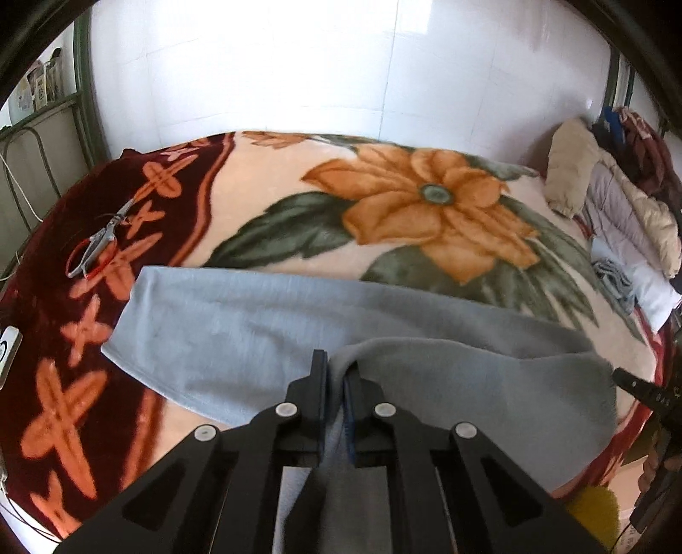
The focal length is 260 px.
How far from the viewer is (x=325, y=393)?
0.292ft

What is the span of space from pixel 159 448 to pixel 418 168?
63.5 centimetres

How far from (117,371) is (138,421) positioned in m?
0.07

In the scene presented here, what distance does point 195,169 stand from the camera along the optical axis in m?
0.45

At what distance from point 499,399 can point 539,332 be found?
0.12m

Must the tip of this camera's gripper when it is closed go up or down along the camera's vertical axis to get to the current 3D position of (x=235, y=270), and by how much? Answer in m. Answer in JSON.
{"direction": "up", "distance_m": 0.059}

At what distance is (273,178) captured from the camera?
1.456 feet

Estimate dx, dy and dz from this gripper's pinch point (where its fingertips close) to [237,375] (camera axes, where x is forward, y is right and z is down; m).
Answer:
(0.079, -0.080, 0.039)

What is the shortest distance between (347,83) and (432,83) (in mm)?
249

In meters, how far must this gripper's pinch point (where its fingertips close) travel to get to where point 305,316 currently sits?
0.13

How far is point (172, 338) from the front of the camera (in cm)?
22.9

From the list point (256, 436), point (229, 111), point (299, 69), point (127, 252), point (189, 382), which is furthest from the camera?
point (229, 111)

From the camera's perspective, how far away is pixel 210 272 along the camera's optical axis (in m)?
0.29

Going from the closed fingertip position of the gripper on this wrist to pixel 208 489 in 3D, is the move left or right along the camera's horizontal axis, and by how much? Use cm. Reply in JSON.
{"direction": "left", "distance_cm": 3.0}

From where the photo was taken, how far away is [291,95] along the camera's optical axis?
546 mm

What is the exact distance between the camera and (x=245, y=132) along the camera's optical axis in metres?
0.57

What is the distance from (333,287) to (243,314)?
0.318 ft

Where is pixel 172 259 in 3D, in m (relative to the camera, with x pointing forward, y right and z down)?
(0.308, -0.215, -0.044)

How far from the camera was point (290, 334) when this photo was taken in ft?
0.80

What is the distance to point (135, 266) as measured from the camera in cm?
29.3

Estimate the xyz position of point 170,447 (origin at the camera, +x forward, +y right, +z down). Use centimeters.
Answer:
(15.9, -13.4, 13.1)

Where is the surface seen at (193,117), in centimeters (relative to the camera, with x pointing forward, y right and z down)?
(53.6, -38.1, -48.5)

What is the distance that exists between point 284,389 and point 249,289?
12.3 cm

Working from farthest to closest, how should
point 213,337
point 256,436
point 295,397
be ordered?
point 213,337 > point 295,397 > point 256,436

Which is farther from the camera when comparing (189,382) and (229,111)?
(229,111)

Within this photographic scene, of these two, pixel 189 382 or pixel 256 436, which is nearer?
pixel 256 436

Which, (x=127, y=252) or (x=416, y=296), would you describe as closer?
(x=416, y=296)
